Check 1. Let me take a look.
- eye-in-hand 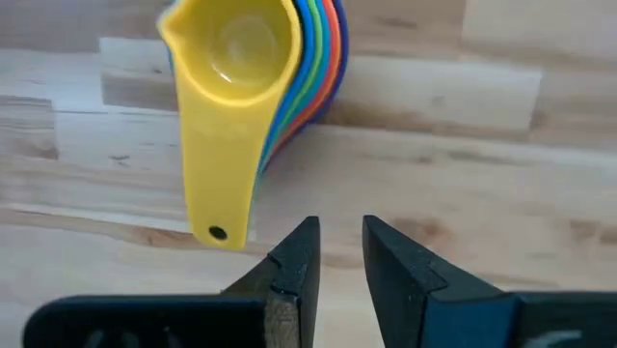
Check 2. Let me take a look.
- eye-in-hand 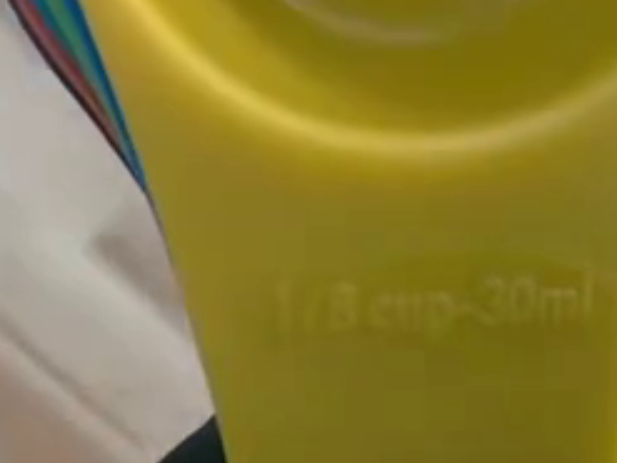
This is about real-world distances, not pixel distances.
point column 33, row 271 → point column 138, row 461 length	0.089m
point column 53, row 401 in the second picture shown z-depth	0.328m
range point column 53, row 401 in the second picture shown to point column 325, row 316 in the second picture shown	0.292m
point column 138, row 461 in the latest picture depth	0.335m
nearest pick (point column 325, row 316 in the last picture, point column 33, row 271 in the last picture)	point column 325, row 316 in the last picture
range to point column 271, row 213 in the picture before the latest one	0.220m
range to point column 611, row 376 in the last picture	0.065m
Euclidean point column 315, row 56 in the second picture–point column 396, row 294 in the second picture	0.019m
